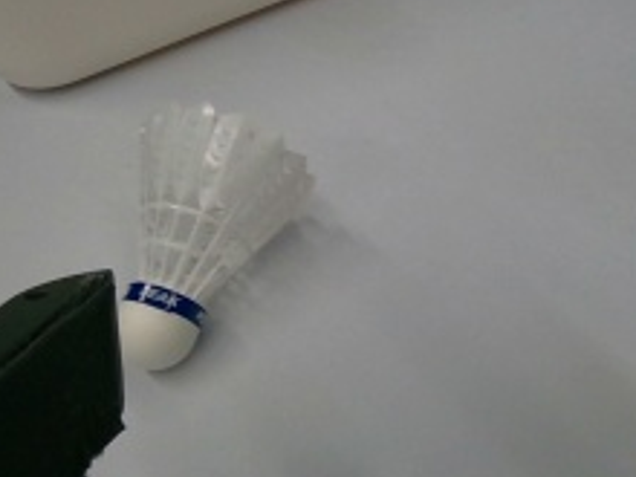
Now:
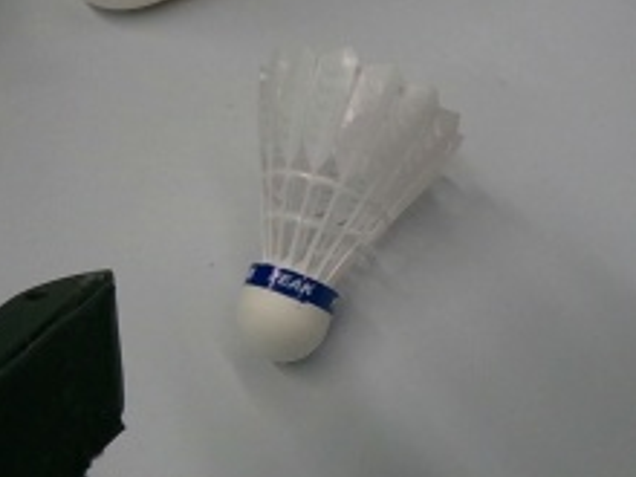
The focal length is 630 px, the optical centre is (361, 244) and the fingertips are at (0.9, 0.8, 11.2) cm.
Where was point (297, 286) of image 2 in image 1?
[164, 298]
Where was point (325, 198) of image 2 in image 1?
[189, 225]
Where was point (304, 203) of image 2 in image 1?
[172, 230]
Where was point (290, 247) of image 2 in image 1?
[160, 267]
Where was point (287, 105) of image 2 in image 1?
[159, 151]
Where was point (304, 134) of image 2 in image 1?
[172, 173]
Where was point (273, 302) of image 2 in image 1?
[144, 313]
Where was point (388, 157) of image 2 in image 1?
[243, 191]
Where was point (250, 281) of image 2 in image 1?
[126, 298]
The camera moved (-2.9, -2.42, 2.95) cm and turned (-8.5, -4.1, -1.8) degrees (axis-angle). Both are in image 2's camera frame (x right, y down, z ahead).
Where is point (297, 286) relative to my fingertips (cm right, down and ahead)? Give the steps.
In image 1: (164, 298)
Lens distortion: small
With the camera's turn undone = (164, 298) rotated by (8.5, 4.1, 1.8) degrees = (213, 199)
Parallax in y = 199 - 286 = -87 px
Pixels from centre = 199 - 244 = -45 px
Depth = (focal length × move down - pixels from centre × move ahead) / parallax = (630 × (-2.42) - (-45) × 2.95) / (-87) = (-1524.6 - (-132.75)) / (-87) = -1391.85 / (-87) = 16.0 cm
Right of the camera = (x - centre x) × depth / focal length = (297 - 361) × 16.0 / 630 = -1.6 cm
Down from the camera = (y - centre y) × depth / focal length = (286 - 244) × 16.0 / 630 = 1.1 cm
From the fingertips = (right, down, depth) - fingertips = (-1.6, 1.1, 16.0) - (0.9, 0.8, 11.2) = (-2.5, 0.3, 4.8) cm
If I closed now, would that point be between the fingertips? no
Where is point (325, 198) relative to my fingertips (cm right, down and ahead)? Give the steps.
In image 1: (189, 225)
Lens distortion: small
With the camera's turn undone = (189, 225) rotated by (8.5, 4.1, 1.8) degrees = (236, 127)
Parallax in x = 236 - 325 = -89 px
Pixels from centre = 236 - 361 = -125 px
Depth = (focal length × move right - pixels from centre × move ahead) / parallax = (630 × (-2.9) - (-125) × 2.95) / (-89) = (-1827 - (-368.75)) / (-89) = -1458.25 / (-89) = 16.4 cm
Right of the camera = (x - centre x) × depth / focal length = (325 - 361) × 16.4 / 630 = -0.9 cm
Down from the camera = (y - centre y) × depth / focal length = (198 - 244) × 16.4 / 630 = -1.2 cm
From the fingertips = (right, down, depth) - fingertips = (-0.9, -1.2, 16.4) - (0.9, 0.8, 11.2) = (-1.8, -2.0, 5.2) cm
If I closed now, would that point be between the fingertips? no
